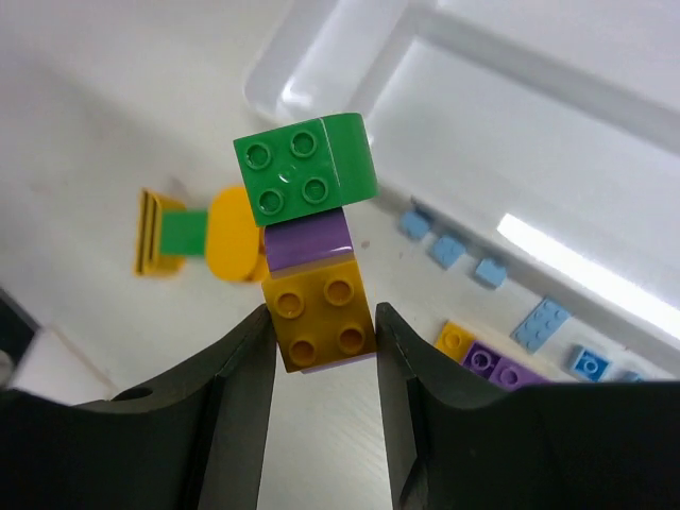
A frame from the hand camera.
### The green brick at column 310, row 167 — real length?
2 inches

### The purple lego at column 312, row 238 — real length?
1 inch

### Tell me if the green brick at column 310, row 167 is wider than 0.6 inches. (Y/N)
Y

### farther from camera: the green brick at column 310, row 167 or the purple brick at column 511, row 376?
the purple brick

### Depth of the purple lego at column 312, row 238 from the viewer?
6 inches

